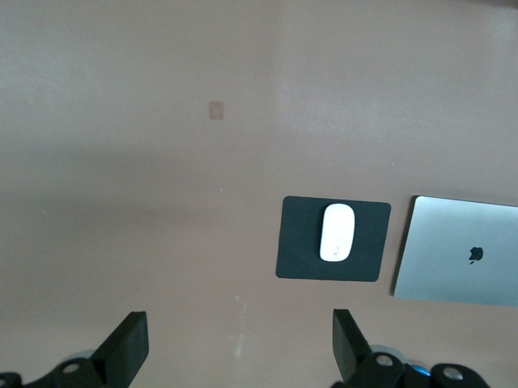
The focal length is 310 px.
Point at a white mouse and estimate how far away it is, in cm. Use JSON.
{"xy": [338, 214], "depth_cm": 57.9}
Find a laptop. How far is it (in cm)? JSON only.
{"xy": [459, 258], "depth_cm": 62.9}
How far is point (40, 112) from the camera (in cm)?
50.6
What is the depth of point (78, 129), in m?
0.517
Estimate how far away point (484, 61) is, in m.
0.543
